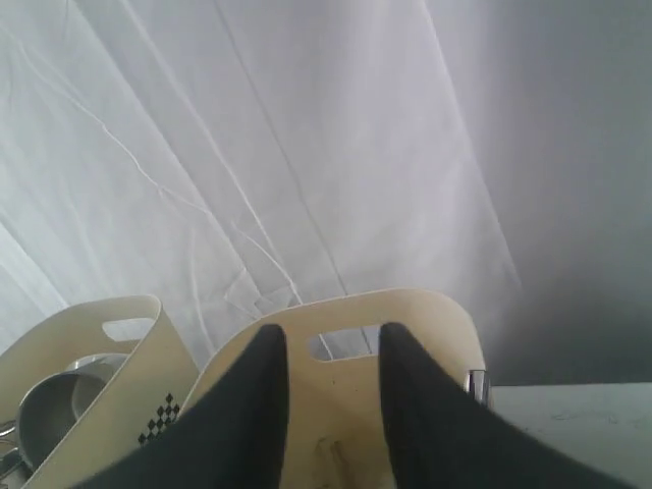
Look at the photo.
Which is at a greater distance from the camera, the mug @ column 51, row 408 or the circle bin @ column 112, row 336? circle bin
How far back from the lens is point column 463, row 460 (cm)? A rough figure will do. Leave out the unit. 6
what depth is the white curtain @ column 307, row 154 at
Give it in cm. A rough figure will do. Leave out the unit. 43
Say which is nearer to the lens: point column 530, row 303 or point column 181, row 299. point column 530, row 303
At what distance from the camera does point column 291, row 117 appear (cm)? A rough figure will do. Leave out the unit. 42
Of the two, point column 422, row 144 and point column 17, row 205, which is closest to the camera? point column 422, row 144
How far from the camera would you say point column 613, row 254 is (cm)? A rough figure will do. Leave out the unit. 38
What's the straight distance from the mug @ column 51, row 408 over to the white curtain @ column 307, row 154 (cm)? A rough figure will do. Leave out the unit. 31
